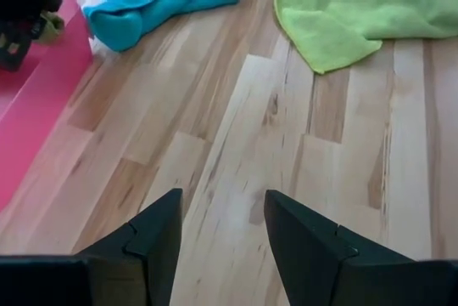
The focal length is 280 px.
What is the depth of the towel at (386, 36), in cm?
36.4
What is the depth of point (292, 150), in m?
0.287
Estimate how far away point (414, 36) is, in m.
0.352
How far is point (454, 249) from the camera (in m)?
0.241
